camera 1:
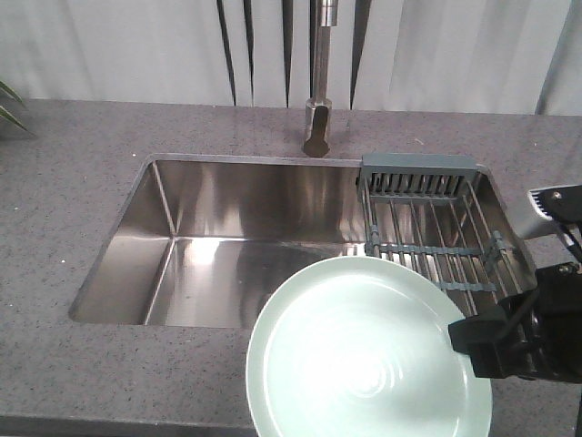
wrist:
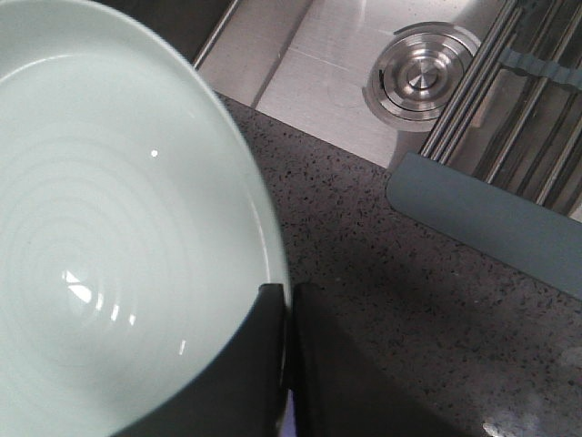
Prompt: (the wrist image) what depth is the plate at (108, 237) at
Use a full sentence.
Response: The depth of the plate at (108, 237) is 14.7 centimeters.

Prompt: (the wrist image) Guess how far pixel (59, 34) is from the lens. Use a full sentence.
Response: The picture puts pixel (59, 34) at a depth of 15.0 centimeters.

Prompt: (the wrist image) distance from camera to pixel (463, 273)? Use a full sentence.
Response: The depth of pixel (463, 273) is 23.1 centimeters.

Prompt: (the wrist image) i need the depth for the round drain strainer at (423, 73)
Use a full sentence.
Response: From where the picture was taken, the round drain strainer at (423, 73) is about 48.5 centimeters away.

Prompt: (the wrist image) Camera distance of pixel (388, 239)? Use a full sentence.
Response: Along the camera's viewing axis, pixel (388, 239) is 25.0 centimeters out.

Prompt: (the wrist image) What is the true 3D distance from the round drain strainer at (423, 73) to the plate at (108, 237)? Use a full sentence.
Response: The plate at (108, 237) lies at a distance from the round drain strainer at (423, 73) of about 42.1 centimeters.

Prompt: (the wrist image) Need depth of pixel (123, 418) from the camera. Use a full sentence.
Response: The estimated depth of pixel (123, 418) from the camera is 13.9 centimeters.

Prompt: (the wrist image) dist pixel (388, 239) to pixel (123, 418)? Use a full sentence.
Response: Pixel (123, 418) lies at a distance from pixel (388, 239) of about 16.0 centimeters.

